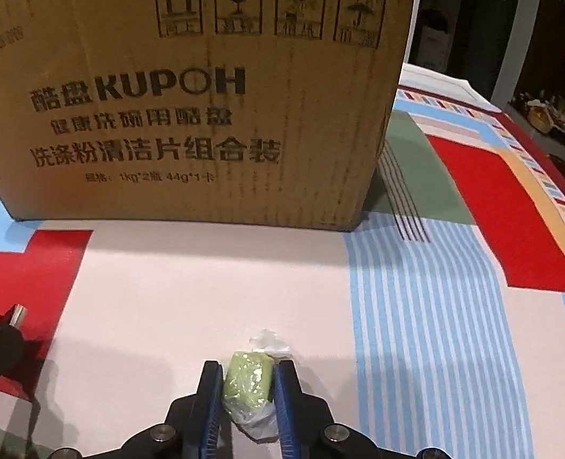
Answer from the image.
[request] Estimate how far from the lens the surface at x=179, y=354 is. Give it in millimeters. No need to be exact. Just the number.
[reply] 128
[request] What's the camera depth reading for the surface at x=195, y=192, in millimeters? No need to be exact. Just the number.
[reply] 165
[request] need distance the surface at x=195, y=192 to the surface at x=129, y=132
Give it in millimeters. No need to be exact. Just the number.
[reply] 47
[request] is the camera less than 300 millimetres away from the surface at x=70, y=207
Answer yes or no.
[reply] yes
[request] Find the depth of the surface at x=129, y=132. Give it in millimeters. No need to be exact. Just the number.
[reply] 137
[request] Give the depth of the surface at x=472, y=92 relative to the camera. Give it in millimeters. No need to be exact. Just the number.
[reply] 485
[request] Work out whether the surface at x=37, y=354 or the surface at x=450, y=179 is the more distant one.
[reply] surface at x=450, y=179
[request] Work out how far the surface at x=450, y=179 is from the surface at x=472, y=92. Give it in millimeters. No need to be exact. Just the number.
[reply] 376
